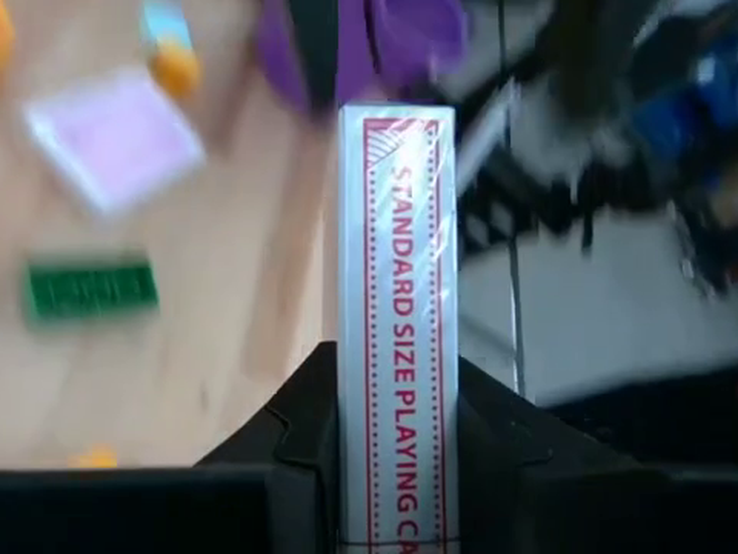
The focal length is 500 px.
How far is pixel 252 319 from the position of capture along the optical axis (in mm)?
342

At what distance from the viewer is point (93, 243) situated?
282 mm

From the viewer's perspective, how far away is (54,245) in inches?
10.47

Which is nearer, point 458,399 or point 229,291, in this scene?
point 458,399

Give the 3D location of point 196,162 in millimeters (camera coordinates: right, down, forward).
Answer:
(-125, -83, 353)

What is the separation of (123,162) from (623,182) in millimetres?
619

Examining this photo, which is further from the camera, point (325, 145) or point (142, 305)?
point (325, 145)

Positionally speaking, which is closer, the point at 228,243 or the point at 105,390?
the point at 105,390

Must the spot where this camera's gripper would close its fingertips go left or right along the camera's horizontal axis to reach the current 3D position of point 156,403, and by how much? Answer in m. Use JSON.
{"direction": "left", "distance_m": 0.126}

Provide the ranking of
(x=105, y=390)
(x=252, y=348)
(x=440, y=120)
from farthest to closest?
1. (x=252, y=348)
2. (x=105, y=390)
3. (x=440, y=120)

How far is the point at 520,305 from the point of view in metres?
2.417

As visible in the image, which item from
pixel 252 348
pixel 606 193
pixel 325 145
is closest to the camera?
pixel 252 348

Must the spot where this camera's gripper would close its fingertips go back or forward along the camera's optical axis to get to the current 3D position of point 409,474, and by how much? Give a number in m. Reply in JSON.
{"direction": "back", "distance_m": 0.036}

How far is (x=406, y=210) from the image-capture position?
0.079m

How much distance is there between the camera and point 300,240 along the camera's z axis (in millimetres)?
400

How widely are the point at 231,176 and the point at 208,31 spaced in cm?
13.6

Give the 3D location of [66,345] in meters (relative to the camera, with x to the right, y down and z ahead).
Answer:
(-0.160, 0.036, 0.254)

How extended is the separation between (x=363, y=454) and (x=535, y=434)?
0.024 metres

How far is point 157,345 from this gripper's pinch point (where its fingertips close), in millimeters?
222

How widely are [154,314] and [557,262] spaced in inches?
112.26

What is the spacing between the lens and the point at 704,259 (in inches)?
146.10

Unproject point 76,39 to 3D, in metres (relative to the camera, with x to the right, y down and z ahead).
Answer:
(-0.194, -0.158, 0.319)

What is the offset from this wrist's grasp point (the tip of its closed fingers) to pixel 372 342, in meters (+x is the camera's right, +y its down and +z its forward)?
(-0.003, -0.010, -0.034)

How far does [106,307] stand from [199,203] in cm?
11.2

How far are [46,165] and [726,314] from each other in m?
4.358

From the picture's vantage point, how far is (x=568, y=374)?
8.142ft

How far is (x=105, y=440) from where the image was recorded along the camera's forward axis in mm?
252
